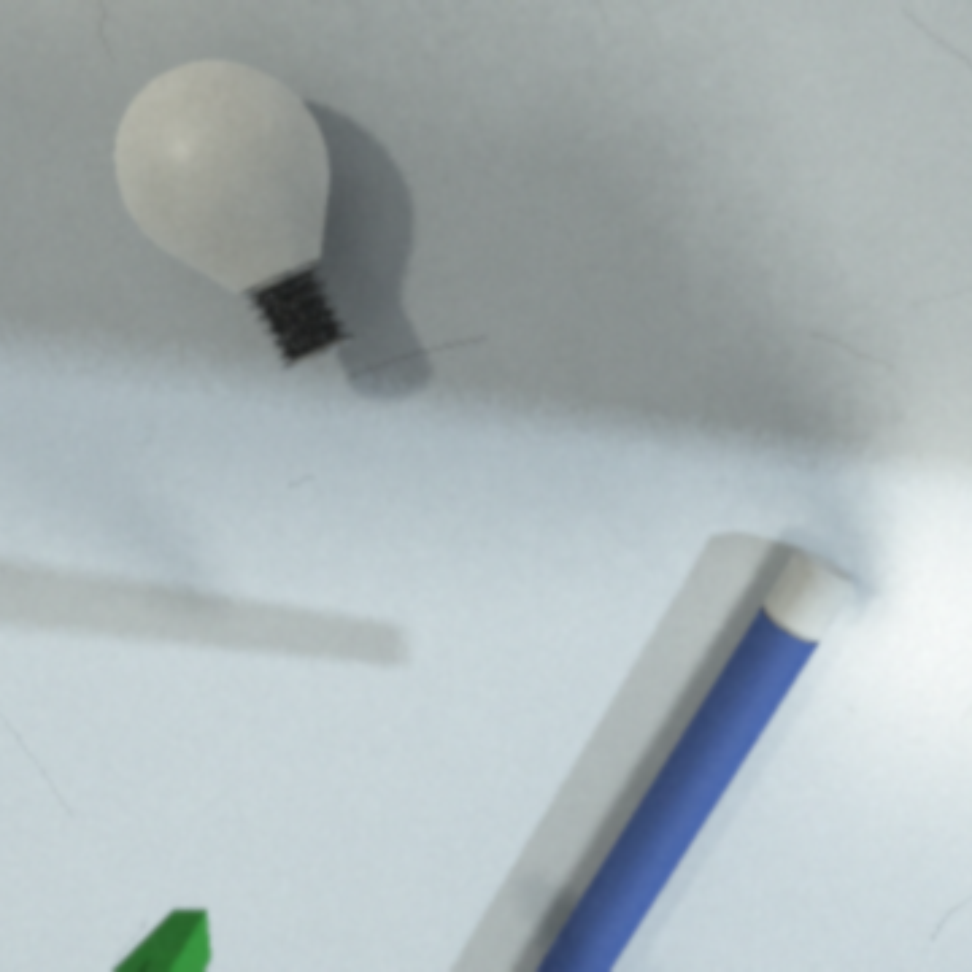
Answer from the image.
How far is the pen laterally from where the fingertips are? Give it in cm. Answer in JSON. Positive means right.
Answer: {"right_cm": 0.9}
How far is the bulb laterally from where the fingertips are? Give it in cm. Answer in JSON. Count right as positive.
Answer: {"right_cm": -5.1}
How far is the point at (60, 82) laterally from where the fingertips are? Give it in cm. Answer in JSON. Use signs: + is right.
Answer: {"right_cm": -8.4}
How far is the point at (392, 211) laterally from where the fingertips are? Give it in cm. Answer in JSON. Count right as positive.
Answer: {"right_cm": -3.7}
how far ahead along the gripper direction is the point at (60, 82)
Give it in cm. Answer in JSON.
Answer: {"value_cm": 6.3}
